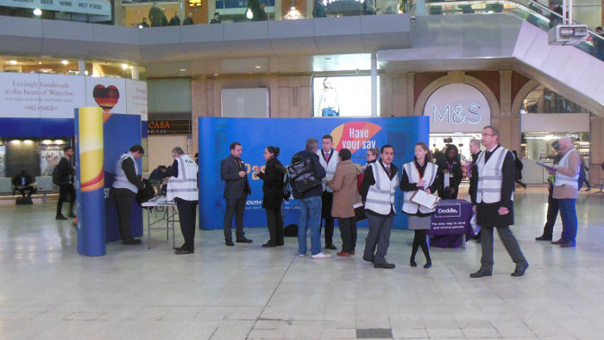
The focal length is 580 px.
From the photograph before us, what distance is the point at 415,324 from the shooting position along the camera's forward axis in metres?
4.99

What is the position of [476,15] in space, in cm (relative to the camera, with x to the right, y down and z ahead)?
(498, -439, 1655)

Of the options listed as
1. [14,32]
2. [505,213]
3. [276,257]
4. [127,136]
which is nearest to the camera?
[505,213]

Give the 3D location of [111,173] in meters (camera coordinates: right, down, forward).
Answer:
(-3.08, 0.05, 9.41)

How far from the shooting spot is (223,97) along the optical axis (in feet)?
78.6

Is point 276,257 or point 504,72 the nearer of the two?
point 276,257

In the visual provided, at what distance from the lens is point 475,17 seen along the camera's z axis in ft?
54.5

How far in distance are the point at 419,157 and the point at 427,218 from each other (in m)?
0.77

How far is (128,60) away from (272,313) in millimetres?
15363

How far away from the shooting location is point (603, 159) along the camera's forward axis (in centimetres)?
2227

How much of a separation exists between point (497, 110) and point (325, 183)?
15992 millimetres

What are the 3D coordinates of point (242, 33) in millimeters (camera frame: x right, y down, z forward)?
(-1737, -3962, 16828)

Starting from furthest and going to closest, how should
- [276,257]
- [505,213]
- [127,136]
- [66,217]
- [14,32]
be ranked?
[14,32] → [66,217] → [127,136] → [276,257] → [505,213]

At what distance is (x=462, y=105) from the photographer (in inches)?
899

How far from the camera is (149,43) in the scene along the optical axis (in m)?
17.4

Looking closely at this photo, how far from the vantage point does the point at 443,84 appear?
75.0 feet

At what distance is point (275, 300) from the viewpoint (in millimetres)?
5852

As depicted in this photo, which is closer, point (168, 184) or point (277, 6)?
point (168, 184)

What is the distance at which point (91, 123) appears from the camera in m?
8.27

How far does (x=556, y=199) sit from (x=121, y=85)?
47.9 feet

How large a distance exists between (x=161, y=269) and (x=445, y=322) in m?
3.91

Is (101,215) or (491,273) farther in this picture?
(101,215)

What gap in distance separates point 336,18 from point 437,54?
128 inches
